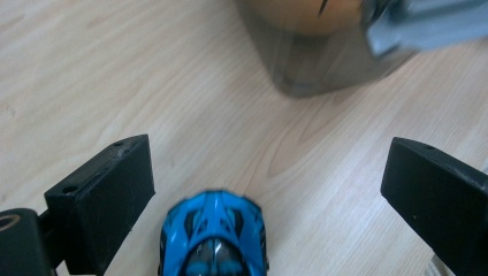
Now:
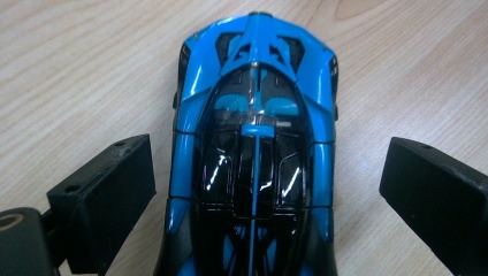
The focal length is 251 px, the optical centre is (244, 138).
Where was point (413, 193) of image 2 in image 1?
on the gripper
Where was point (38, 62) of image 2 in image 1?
hidden
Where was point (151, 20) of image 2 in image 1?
hidden
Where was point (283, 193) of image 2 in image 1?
out of view
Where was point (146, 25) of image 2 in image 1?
hidden
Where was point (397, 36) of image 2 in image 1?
[313, 183]
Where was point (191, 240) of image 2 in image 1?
out of view
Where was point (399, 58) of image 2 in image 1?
[317, 200]
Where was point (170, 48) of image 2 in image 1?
[153, 215]
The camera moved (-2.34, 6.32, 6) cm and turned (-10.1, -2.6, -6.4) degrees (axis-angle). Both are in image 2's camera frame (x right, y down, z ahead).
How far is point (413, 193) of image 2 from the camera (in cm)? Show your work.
Same point in image 1: it moves with the camera, so can't triangulate
Depth: about 7.8 cm
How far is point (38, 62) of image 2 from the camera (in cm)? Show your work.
Same point in image 1: hidden, so can't triangulate
Depth: about 12.7 cm
